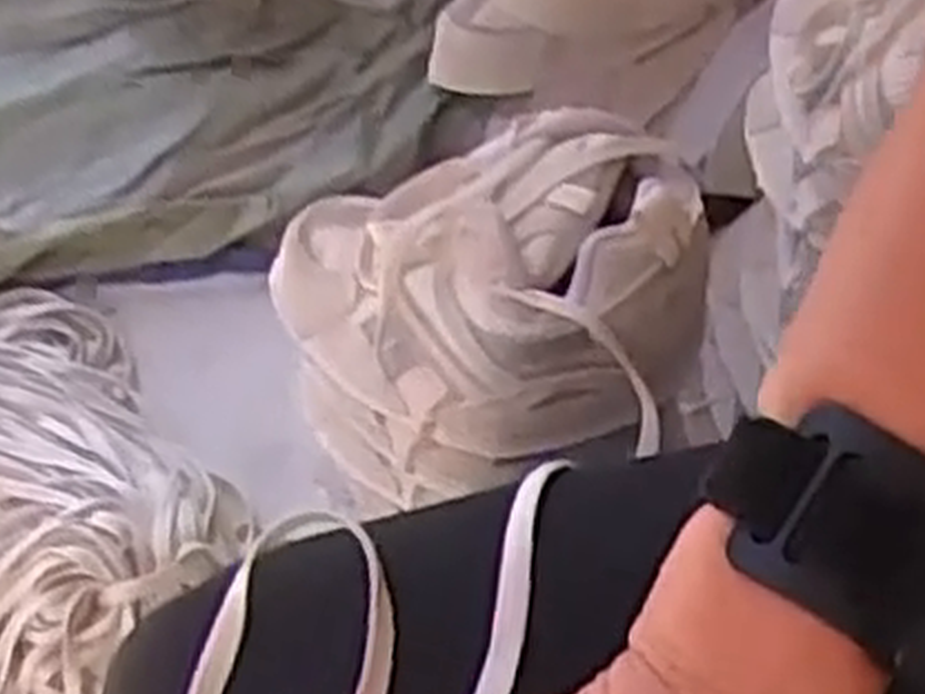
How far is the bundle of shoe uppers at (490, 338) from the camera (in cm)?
61.6
